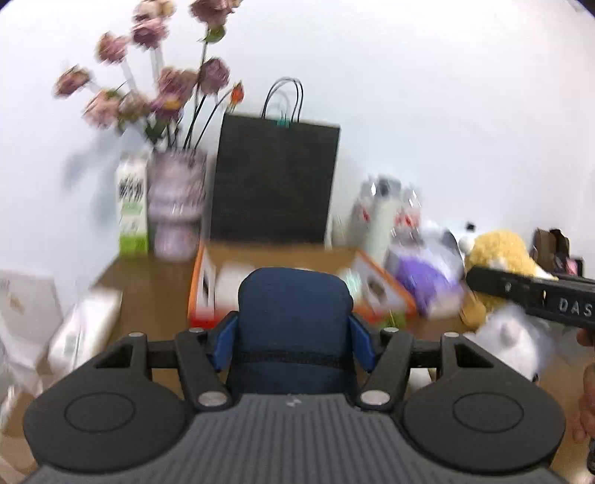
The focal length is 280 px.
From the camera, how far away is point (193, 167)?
1.697 ft

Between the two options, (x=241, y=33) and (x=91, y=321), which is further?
(x=241, y=33)

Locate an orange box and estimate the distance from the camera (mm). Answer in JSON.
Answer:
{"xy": [197, 293], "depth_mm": 383}

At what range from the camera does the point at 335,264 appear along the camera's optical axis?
0.580 meters

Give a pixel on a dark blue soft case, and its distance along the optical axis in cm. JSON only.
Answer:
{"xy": [293, 321], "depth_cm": 12.2}

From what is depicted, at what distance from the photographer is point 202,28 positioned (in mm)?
463

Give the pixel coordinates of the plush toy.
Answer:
(498, 257)

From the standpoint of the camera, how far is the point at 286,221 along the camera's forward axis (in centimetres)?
59.6

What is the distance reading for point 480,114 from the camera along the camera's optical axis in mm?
667

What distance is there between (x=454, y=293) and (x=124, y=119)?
0.715 metres

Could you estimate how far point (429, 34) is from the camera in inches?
21.41

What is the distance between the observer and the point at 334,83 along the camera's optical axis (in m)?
0.581

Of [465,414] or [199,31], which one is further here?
[199,31]

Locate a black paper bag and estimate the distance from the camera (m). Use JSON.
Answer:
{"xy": [275, 181], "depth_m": 0.563}

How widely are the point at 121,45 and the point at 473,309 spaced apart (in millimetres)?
814

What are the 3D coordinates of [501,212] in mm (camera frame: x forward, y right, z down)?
(830, 780, -140)

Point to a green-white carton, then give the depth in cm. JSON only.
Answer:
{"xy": [131, 209], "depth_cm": 53.5}

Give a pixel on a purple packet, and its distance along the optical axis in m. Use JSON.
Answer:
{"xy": [431, 279], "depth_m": 0.506}

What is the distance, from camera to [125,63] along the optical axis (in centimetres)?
45.8

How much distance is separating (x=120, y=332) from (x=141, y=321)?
43mm

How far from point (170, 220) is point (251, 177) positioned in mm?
195

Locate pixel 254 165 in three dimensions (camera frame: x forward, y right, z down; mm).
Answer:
(544, -84, -169)

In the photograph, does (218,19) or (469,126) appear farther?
(469,126)
